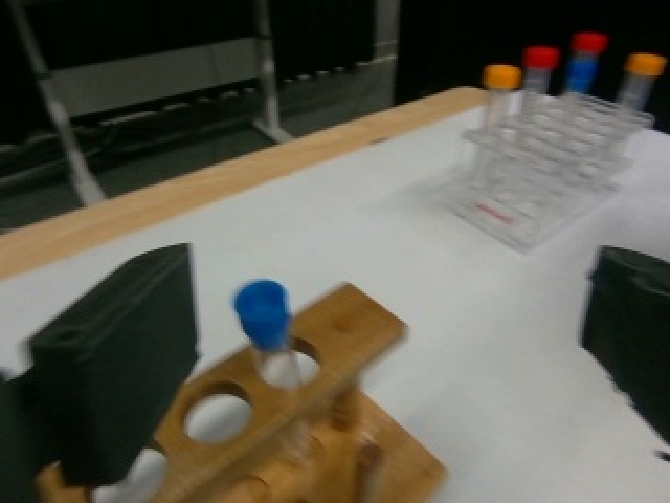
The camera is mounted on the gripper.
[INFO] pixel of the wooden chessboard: Not visible
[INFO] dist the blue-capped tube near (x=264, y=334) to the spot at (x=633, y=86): 37.8 cm
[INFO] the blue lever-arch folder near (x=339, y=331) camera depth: Not in the image
